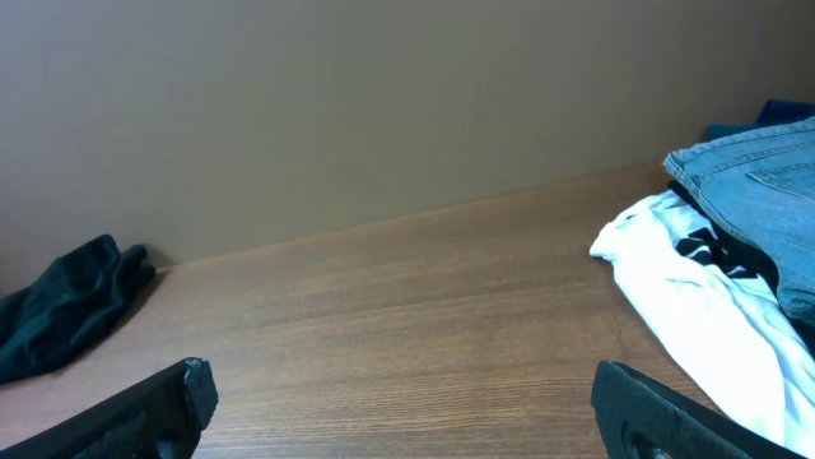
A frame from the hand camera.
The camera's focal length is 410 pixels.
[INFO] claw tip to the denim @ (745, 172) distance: 444 millimeters
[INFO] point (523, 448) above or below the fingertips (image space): below
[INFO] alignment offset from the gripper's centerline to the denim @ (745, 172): right 321 millimeters, then down 42 millimeters
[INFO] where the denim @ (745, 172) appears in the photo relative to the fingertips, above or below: above
